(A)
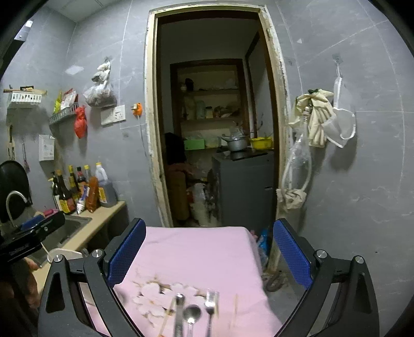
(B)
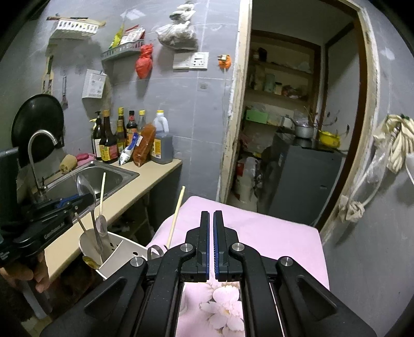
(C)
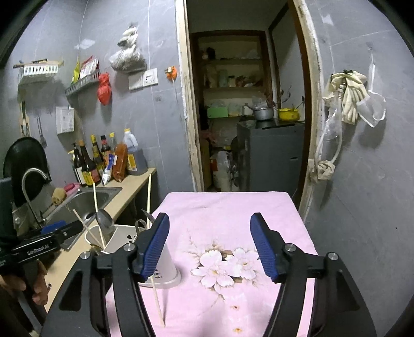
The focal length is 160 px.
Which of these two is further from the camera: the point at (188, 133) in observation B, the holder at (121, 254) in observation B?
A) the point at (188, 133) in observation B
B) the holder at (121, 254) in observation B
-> A
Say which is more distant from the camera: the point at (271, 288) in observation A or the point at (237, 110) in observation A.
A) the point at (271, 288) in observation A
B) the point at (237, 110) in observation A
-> B
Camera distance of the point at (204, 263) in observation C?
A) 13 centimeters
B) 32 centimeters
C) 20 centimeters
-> B
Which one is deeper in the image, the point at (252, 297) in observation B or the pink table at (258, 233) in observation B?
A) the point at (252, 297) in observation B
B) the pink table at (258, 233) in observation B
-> B
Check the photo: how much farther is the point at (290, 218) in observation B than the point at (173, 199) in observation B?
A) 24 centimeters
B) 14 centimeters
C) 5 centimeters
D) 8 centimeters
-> A
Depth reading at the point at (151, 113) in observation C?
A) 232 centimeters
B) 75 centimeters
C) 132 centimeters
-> B
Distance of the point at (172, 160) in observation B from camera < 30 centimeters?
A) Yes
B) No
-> B
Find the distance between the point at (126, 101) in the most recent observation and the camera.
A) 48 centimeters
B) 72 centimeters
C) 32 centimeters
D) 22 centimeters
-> B
